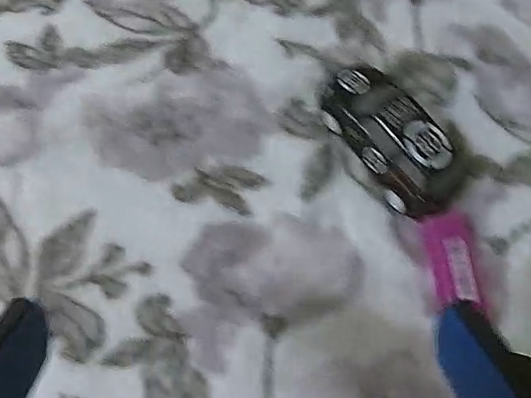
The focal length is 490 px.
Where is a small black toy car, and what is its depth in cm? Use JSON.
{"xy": [412, 157], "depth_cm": 18.0}
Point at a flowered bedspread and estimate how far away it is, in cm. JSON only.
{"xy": [39, 59], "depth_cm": 22.8}
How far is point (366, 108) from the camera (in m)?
0.194
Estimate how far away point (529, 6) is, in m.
0.253
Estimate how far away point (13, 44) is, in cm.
23.3
